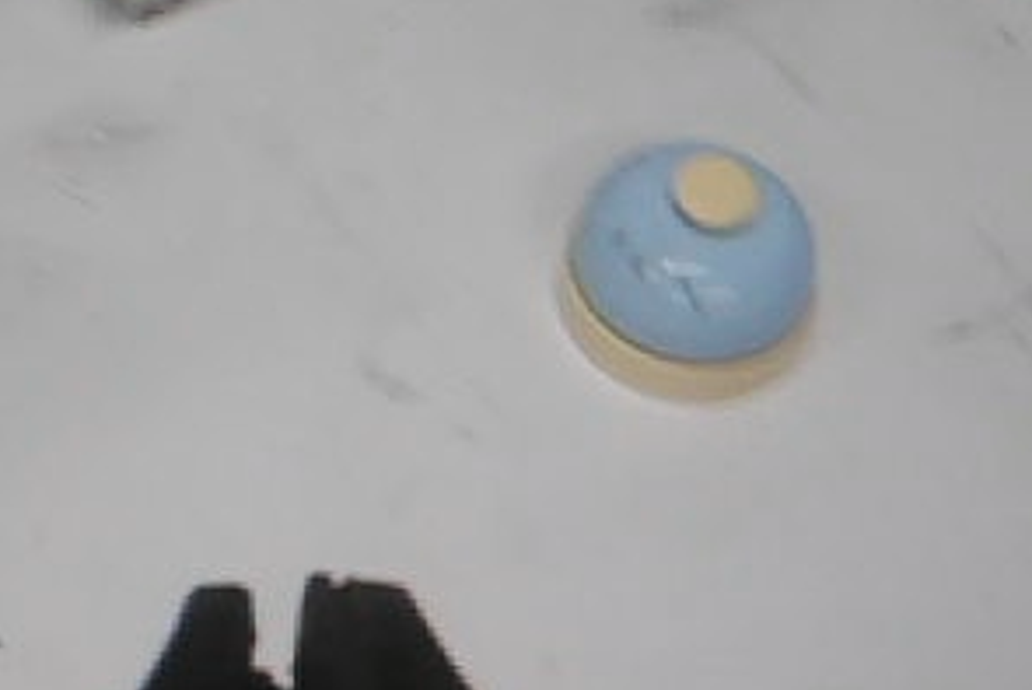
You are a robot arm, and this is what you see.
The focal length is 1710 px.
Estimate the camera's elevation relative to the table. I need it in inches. 13.6
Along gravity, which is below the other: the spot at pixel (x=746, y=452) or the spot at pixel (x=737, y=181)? spot at pixel (x=746, y=452)
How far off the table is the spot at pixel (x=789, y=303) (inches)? 1.0
